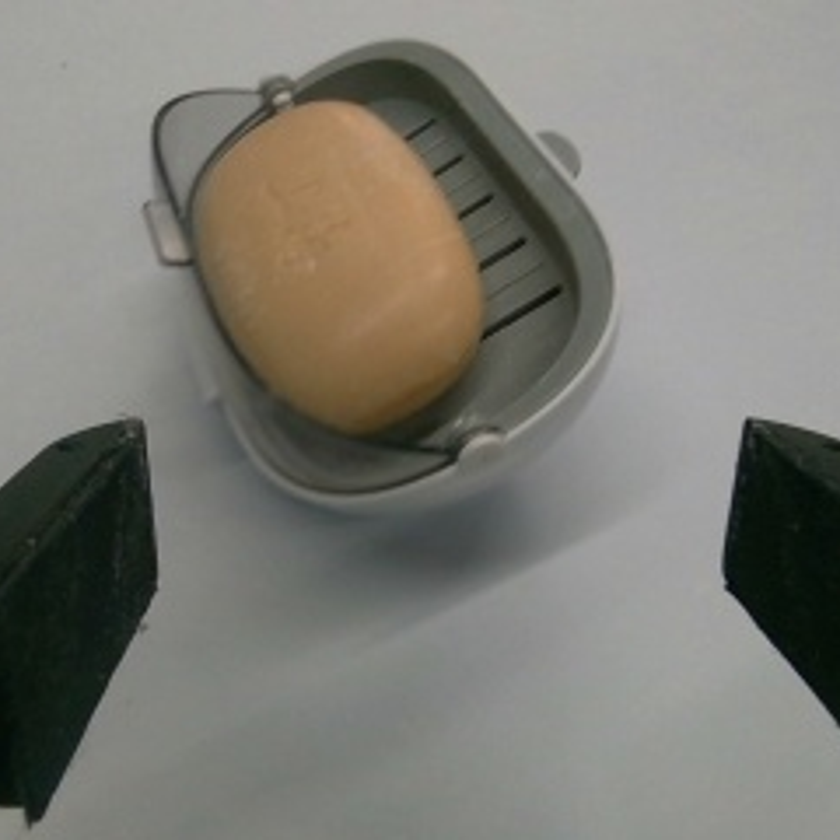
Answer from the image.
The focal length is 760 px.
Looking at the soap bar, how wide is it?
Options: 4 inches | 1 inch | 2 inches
2 inches
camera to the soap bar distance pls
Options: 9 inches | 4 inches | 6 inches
6 inches
